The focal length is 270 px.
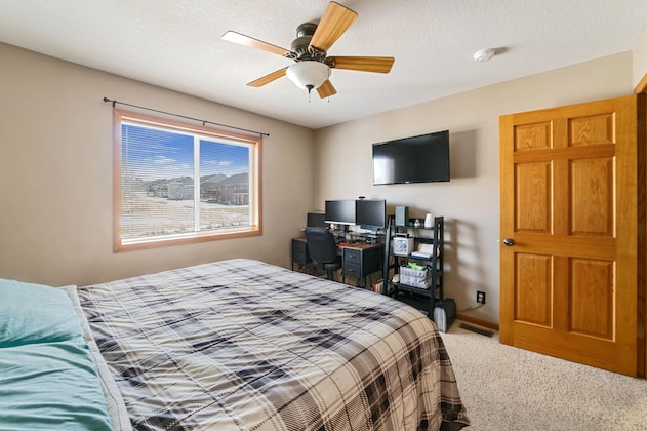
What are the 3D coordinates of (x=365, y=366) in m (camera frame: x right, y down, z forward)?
(0.16, 0.58, 1.04)

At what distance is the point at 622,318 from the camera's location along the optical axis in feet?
6.63

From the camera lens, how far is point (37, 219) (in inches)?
87.1

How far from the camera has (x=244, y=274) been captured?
7.10ft

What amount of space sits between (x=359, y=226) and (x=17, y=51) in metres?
3.67

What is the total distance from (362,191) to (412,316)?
2640 millimetres

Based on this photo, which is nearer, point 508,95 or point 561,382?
point 561,382

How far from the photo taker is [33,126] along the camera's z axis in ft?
7.15

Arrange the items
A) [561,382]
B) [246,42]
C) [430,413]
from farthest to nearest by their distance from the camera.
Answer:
[561,382], [246,42], [430,413]

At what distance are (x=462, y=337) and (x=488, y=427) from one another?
3.76 ft

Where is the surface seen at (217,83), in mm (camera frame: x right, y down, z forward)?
(-1071, -1336, 2749)

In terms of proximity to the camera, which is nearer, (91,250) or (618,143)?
(618,143)

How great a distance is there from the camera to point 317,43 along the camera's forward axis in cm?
166

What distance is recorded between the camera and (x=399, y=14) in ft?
5.76

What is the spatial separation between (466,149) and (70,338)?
3422 millimetres

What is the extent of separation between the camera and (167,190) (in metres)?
3.03

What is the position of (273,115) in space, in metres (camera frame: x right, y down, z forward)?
(-0.70, -1.39, 3.77)

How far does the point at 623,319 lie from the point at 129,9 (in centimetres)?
405

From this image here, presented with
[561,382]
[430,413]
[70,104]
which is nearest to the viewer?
[430,413]

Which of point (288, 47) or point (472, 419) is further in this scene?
point (288, 47)

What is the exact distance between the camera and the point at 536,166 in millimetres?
2342

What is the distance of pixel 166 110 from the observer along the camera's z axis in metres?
2.88

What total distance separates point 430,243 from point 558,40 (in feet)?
6.70
